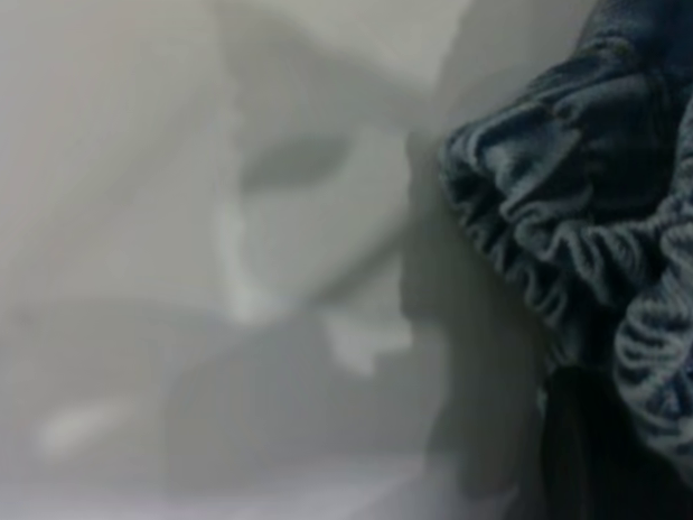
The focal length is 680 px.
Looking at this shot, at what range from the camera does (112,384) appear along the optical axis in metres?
0.108

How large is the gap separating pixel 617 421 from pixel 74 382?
83 millimetres

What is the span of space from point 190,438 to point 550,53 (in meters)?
0.107

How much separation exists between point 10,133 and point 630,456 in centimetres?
9.9

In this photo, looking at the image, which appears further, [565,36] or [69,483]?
[565,36]

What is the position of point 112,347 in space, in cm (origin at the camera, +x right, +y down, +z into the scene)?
(-3.6, 1.4, 10.8)

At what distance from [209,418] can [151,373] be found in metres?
0.013

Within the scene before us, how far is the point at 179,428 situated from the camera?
11.4 centimetres

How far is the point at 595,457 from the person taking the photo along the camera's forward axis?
0.313 ft

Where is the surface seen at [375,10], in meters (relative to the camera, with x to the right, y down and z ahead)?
(0.005, -0.046, 0.127)

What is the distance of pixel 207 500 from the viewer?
0.116 metres

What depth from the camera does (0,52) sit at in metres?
0.098

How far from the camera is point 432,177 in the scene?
0.135 metres

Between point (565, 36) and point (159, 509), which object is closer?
point (159, 509)

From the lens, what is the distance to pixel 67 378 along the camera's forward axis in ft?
0.346

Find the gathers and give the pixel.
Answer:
(573, 235)

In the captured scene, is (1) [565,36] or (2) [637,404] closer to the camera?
(2) [637,404]

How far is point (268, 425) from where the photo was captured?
0.398ft
